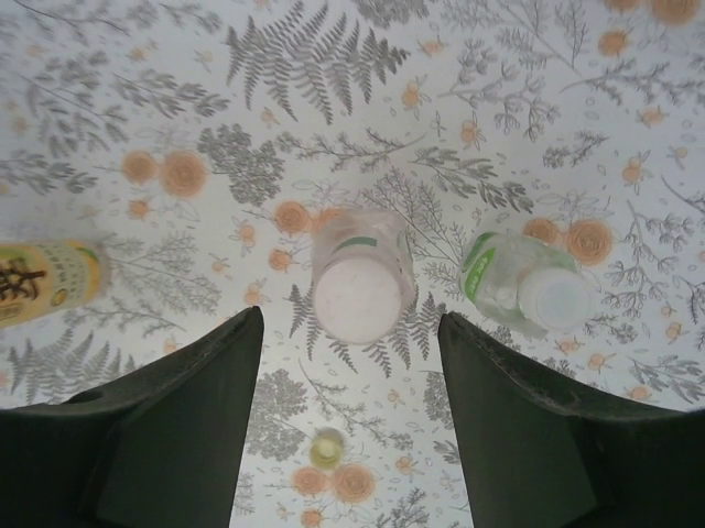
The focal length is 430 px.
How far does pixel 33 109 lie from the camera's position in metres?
0.39

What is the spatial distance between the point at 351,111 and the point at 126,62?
20.7cm

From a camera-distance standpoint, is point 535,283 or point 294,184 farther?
point 294,184

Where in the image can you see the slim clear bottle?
(361,288)

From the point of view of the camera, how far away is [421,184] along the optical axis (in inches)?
14.69

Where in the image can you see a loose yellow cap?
(326, 449)

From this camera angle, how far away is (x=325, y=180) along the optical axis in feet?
1.24

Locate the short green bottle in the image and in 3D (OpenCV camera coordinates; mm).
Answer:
(518,286), at (91, 13, 240)

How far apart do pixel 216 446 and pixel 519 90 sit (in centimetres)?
36.1

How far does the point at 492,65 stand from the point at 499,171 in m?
0.09

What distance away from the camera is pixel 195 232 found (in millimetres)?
393

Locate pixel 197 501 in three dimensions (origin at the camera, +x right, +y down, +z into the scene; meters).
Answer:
(-0.033, 0.050, 0.089)

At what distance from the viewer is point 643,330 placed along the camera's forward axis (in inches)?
14.61

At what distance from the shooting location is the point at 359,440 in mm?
401

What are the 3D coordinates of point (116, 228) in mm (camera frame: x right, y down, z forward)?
(-221, -32, 399)

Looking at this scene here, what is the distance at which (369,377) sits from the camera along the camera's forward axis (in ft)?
1.29

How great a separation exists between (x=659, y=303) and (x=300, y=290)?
0.31 m

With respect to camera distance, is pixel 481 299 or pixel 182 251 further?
pixel 182 251

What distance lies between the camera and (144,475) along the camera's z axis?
0.220ft
